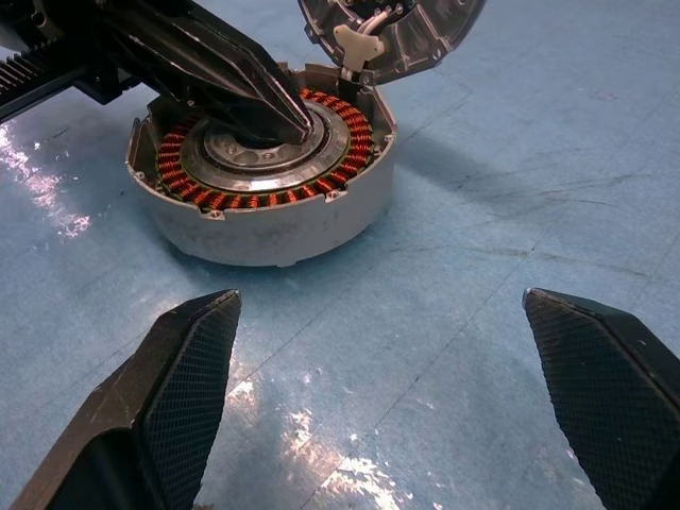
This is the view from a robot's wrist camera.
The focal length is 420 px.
distance from camera to the spot at [631, 215] (millimetres):
158
the spot at [520, 245] depth from viewpoint (millimetres):
151
line length the spot at [512, 390] to the spot at [58, 370] (millimetres):
135
the spot at [512, 390] range from camera (millimetres):
118
